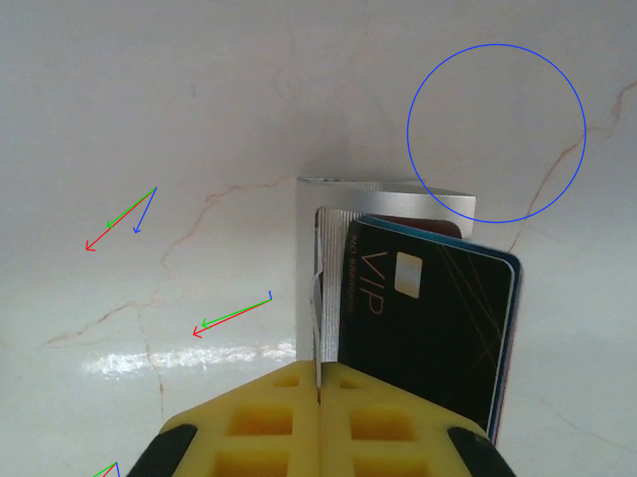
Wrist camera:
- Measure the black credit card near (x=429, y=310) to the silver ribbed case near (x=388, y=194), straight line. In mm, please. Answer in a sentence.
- The distance is about 30 millimetres.
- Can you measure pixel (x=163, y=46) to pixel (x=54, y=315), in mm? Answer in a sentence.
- It's about 102 millimetres.
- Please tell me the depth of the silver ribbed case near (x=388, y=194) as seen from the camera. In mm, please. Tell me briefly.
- 101 millimetres.
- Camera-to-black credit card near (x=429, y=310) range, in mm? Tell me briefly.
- Looks like 89 millimetres.
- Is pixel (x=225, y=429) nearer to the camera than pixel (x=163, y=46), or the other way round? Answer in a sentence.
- Pixel (x=225, y=429) sits closer.
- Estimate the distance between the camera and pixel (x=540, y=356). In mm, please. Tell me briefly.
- 153 millimetres from the camera.
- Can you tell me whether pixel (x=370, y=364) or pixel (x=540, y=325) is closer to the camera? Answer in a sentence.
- Pixel (x=370, y=364) is in front.
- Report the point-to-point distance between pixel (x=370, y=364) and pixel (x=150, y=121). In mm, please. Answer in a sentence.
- I get 102 millimetres.
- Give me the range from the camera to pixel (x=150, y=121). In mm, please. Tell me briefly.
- About 129 millimetres.
